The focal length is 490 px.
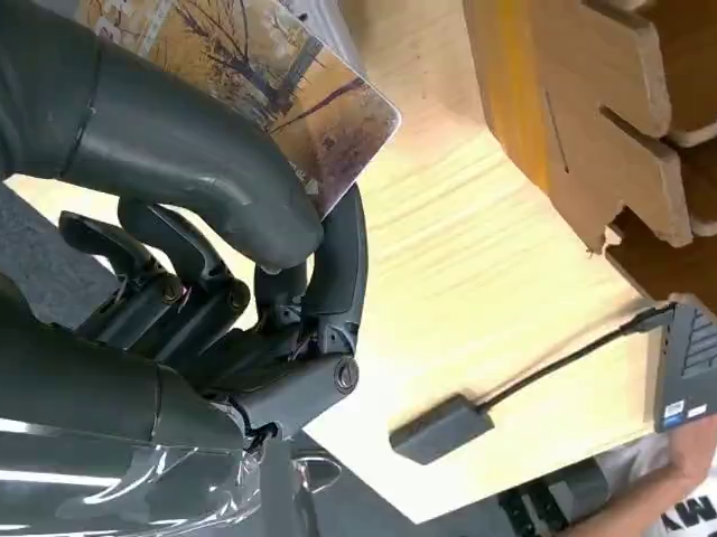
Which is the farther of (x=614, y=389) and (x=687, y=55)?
(x=614, y=389)

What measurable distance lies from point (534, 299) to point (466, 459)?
22.7cm

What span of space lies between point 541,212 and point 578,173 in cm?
12.0

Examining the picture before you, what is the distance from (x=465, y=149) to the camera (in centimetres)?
22.2

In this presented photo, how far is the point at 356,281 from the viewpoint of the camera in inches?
5.25

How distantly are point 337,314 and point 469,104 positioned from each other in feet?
0.404

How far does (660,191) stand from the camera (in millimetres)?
110

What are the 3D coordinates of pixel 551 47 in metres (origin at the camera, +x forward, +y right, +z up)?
(0.130, 0.050, 0.057)

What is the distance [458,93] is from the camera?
0.203 metres

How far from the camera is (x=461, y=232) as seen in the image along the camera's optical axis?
0.258 m

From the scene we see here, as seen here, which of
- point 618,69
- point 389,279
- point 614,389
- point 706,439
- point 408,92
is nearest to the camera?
point 618,69

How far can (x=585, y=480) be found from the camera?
2.644ft

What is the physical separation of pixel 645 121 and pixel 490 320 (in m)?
0.226

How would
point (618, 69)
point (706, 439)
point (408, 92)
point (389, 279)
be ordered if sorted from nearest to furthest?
point (618, 69), point (408, 92), point (389, 279), point (706, 439)

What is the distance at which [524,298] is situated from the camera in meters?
0.313

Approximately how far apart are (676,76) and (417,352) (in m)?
0.234

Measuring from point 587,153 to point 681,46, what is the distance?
1.19 inches

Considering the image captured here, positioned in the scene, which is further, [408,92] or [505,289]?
[505,289]

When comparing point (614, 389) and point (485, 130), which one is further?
point (614, 389)

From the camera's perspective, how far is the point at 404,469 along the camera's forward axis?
0.456 meters

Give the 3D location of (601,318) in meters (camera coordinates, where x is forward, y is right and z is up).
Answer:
(0.353, 0.169, -0.035)

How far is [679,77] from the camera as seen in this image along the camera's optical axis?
4.55 inches

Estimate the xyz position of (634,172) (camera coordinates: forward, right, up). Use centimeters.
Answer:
(11.7, 6.3, 2.2)
